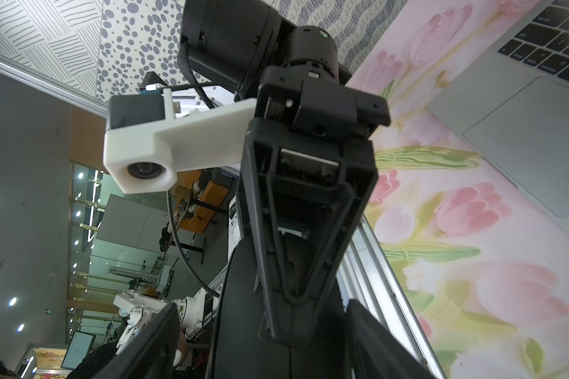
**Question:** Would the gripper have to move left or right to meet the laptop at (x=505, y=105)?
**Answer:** right

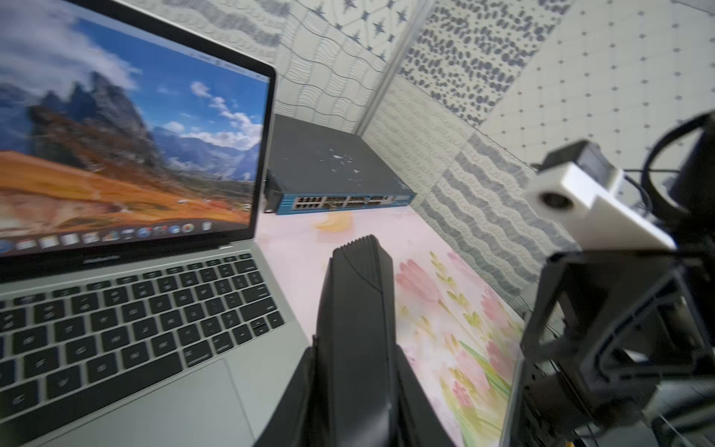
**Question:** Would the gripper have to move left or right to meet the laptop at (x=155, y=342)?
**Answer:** left

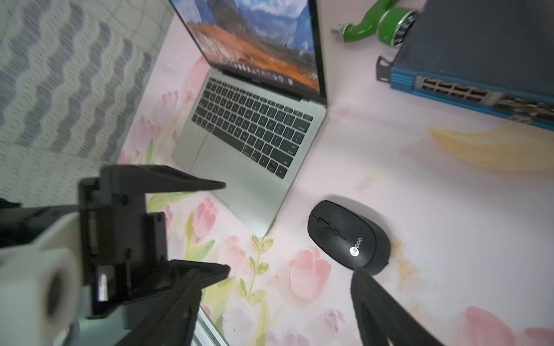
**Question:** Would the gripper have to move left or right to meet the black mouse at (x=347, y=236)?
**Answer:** right

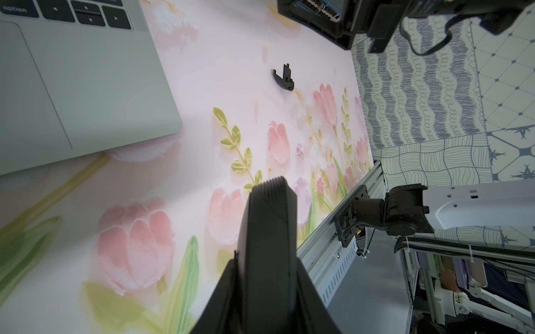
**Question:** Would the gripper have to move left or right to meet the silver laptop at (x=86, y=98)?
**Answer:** left

